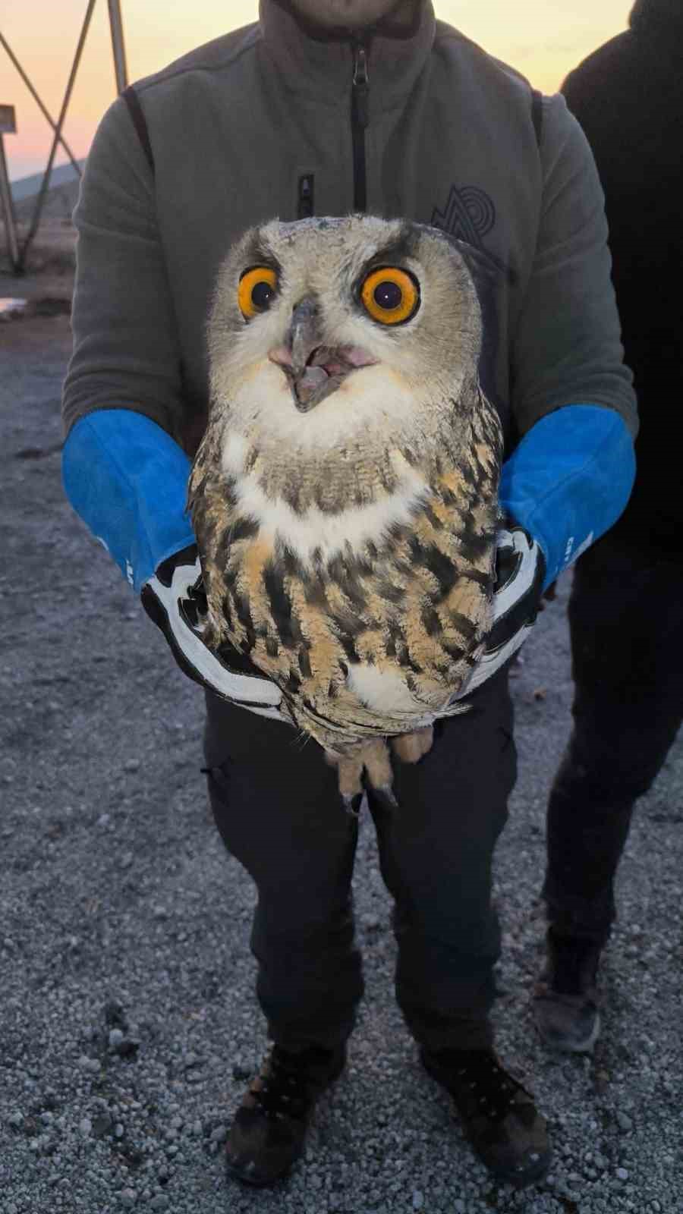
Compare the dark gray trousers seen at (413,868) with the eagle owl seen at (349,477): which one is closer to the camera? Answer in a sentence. The eagle owl is nearer.
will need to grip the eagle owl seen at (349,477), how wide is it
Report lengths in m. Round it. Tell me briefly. About 0.3 m, judging by the image.
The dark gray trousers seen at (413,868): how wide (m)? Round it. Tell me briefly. About 0.4 m, judging by the image.
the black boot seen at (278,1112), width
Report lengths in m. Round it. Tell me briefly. Something like 0.1 m.
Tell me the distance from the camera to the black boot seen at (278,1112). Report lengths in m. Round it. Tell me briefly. 1.8 m, roughly.
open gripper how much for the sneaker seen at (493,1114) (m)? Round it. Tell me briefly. Somewhere near 0.1 m.
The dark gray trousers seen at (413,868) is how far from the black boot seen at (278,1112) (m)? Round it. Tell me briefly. roughly 0.4 m
